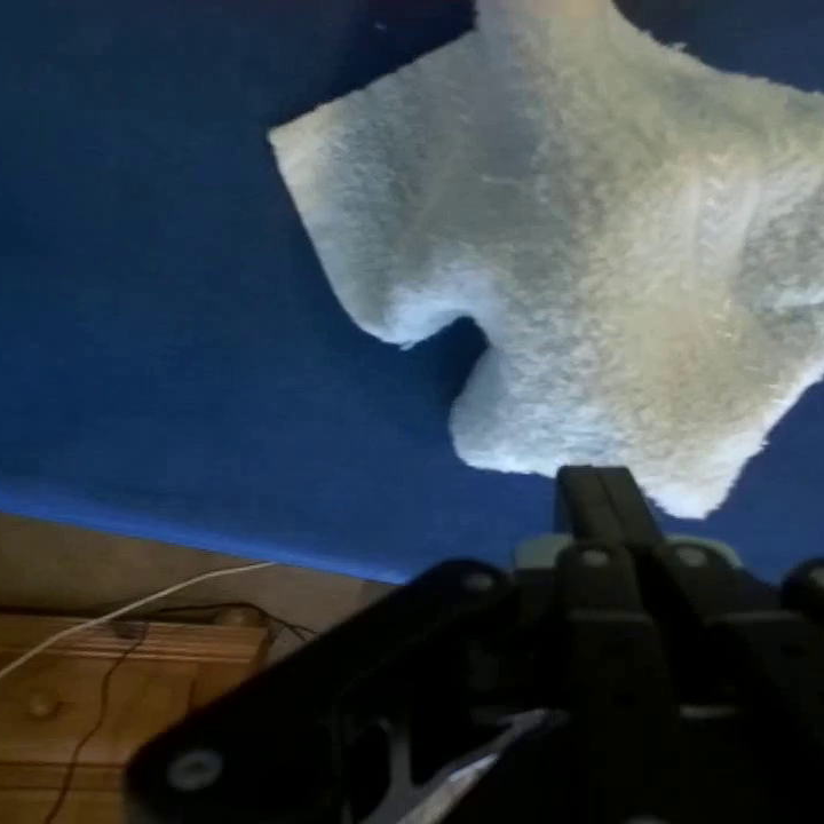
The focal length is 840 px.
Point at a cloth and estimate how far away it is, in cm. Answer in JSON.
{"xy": [657, 210], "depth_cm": 20.3}
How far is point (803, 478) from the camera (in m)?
0.372
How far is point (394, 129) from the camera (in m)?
0.270
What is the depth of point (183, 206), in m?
0.274
